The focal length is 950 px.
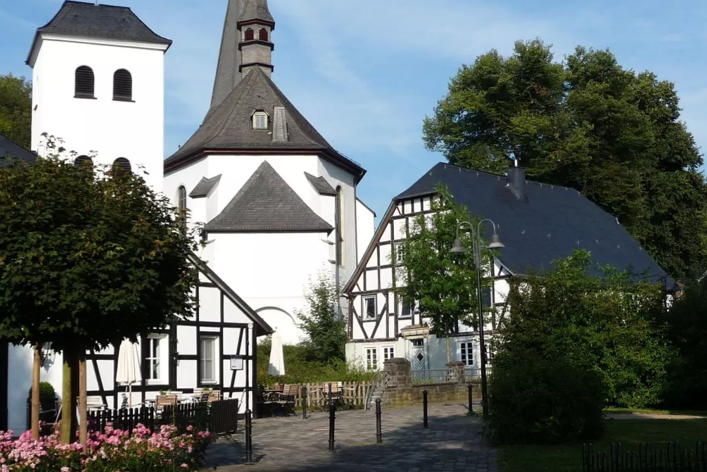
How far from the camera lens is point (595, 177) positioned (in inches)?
2026

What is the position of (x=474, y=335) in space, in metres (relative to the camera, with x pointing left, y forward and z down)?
(-4.69, 36.74, 3.87)

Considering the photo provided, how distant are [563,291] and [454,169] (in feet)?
58.5

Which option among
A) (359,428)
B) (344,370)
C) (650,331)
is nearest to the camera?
(359,428)

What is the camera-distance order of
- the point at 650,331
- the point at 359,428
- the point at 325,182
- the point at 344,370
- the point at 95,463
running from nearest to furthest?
the point at 95,463
the point at 359,428
the point at 650,331
the point at 344,370
the point at 325,182

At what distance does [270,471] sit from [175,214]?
3839mm

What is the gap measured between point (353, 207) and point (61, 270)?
39.1 meters

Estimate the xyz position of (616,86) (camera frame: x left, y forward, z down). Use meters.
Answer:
(-14.35, 51.28, -8.13)

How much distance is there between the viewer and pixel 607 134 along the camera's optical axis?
50.8m

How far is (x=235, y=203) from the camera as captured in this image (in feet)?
147

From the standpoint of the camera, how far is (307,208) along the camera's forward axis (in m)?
44.6

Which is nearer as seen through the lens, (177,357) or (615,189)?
(177,357)

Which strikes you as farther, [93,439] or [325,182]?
[325,182]

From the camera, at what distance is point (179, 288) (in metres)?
12.1

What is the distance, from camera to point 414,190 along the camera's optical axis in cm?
4005

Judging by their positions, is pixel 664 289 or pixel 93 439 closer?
pixel 93 439

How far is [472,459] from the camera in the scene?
46.1 ft

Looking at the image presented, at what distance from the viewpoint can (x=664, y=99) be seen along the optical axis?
53.0 meters

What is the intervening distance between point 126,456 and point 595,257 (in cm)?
3587

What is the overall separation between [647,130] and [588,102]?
12.0ft

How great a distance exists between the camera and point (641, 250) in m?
48.6

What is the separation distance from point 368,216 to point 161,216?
39974 mm

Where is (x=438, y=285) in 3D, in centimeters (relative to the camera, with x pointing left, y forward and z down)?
(-302, 3370, 176)
